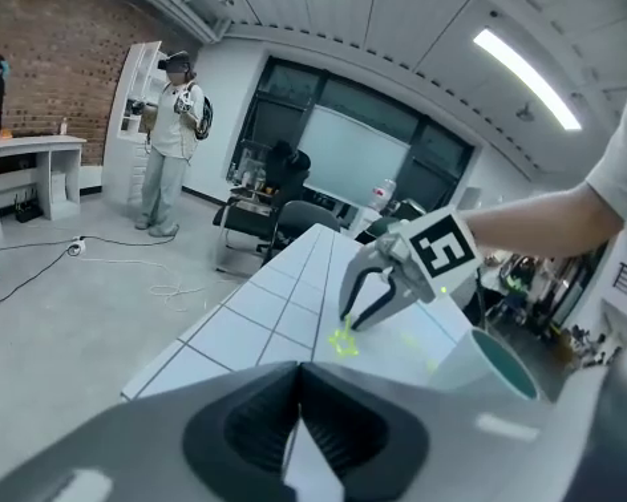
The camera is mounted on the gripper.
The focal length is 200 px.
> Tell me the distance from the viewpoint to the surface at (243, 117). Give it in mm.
2719
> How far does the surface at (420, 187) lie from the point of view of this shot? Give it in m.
3.00
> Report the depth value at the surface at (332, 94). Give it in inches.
106
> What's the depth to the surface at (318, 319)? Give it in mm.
274
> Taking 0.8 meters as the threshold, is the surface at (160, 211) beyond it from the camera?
Yes.
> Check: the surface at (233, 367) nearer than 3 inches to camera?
No.
